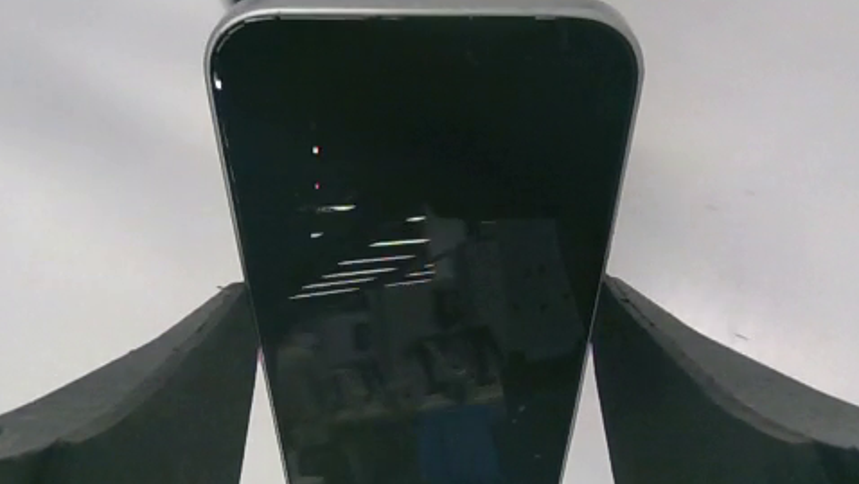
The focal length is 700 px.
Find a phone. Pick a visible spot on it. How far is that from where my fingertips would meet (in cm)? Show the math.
Where the fingertips would meet: pixel (427, 295), depth ≈ 14.9 cm
Phone: pixel (426, 277), depth ≈ 13.5 cm
Forward = object depth − fingertip depth = 13.5 − 14.9 = -1.4 cm
Right of the fingertips ≈ 0.0 cm
Down from the fingertips ≈ -0.5 cm
Total distance = √(forward² + right² + down²) = √((-1.4)² + 0.0² + (-0.5)²) = 1.5 cm
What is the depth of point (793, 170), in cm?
28.7
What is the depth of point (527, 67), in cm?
11.3
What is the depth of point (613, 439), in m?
0.132
